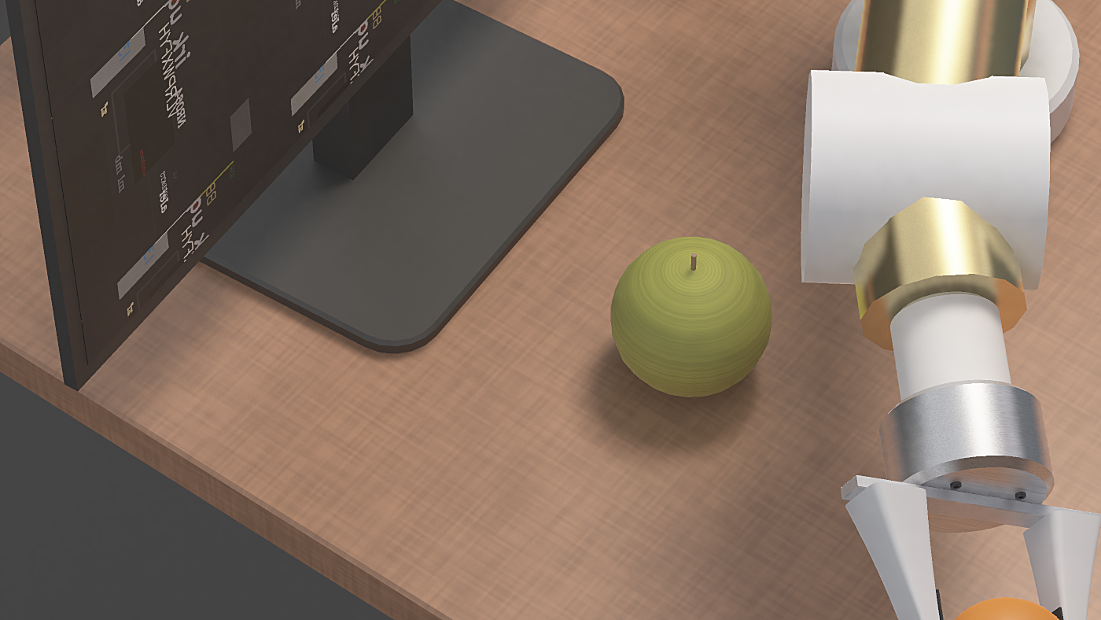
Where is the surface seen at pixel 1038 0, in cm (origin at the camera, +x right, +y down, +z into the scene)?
(25.8, -16.4, 204.8)

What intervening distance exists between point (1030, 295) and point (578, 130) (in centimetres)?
25.2

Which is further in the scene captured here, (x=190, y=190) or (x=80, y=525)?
(x=80, y=525)

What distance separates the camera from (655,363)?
6.170ft

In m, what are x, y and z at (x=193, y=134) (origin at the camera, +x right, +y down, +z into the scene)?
(-0.166, -0.082, 1.799)

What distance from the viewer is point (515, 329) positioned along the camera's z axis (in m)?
1.950

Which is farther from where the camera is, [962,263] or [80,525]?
[80,525]

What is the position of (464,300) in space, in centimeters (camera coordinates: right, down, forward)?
(-4.4, -0.5, 195.6)

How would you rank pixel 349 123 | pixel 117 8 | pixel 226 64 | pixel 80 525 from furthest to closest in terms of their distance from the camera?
pixel 80 525 → pixel 349 123 → pixel 226 64 → pixel 117 8

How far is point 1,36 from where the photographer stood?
3.365 meters

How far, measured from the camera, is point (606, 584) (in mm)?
1849

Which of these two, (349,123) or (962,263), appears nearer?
(962,263)

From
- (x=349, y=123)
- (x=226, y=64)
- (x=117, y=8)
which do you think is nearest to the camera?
(x=117, y=8)

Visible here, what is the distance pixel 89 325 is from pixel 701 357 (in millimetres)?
298

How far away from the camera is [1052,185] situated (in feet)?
6.600

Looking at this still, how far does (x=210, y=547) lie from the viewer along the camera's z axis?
3015 mm

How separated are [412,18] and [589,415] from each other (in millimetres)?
222

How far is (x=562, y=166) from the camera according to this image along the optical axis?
2.006 metres

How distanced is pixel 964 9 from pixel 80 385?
0.446 m

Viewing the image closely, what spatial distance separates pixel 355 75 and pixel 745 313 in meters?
0.230

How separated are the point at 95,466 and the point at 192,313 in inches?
44.50

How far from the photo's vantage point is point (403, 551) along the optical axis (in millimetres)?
1862

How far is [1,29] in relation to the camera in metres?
3.370
